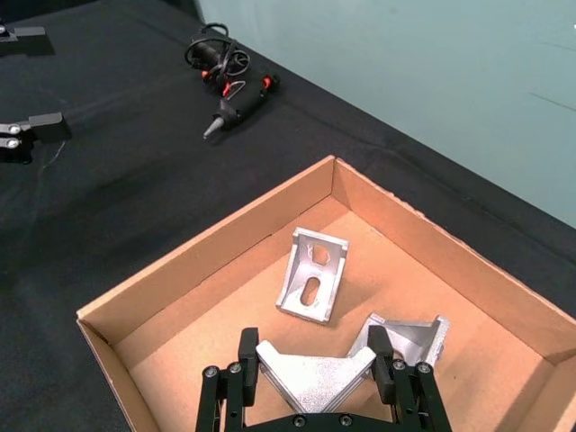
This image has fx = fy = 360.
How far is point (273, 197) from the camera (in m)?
0.251
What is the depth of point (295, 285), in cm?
23.9
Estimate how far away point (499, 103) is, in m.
0.520
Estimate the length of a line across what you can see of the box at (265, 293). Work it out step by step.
Real size ≈ 24.6 cm
Opposite edges: (105, 293), (536, 294)
Size in pixels = √((536 - 105)² + (294 - 293)²) = 431 px
